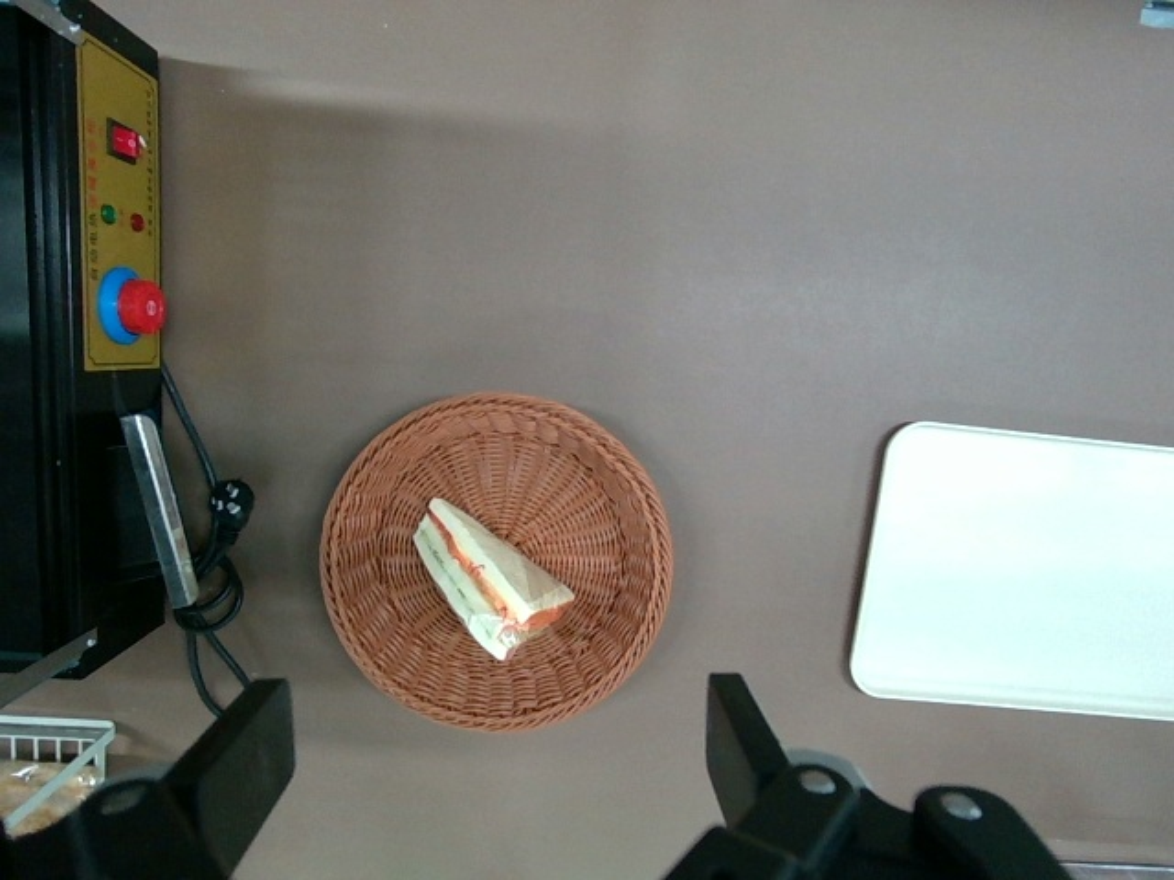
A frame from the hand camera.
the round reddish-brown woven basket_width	28.9cm
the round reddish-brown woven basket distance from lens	62.3cm
